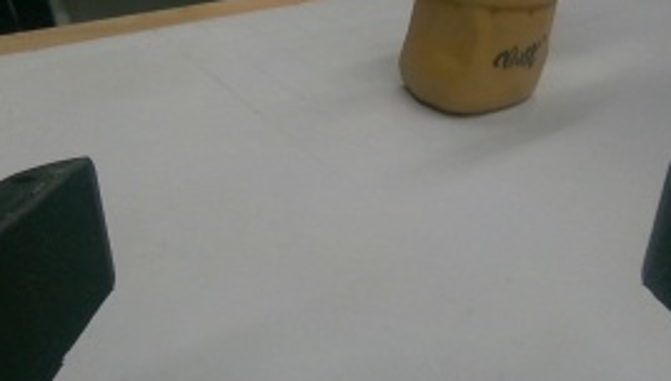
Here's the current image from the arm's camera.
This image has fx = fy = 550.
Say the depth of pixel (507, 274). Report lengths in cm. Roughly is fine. It's about 20cm away.
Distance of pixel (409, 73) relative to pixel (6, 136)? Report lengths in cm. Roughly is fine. Roughly 21cm.
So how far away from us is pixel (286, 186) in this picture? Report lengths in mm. 243mm.
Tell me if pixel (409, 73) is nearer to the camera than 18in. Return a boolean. True
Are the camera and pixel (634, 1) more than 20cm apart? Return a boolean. True
